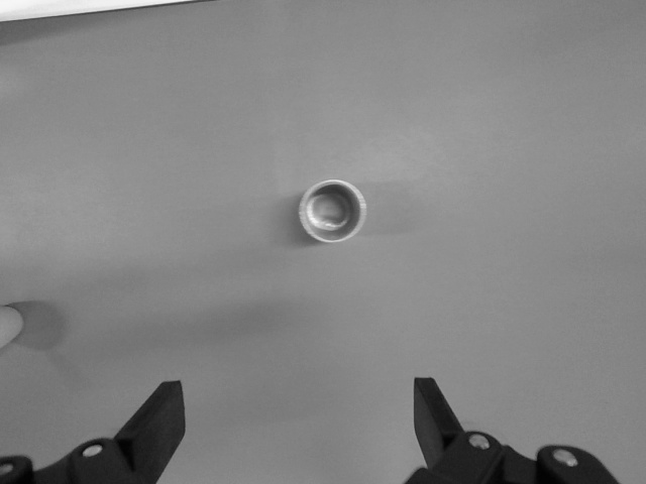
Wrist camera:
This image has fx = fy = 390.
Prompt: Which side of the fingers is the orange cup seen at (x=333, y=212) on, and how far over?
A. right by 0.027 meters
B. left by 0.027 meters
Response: A

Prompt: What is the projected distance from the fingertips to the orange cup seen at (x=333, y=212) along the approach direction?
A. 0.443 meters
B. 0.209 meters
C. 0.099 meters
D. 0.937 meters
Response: A

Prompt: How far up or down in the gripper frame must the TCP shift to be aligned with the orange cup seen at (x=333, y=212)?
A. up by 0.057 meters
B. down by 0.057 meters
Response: A

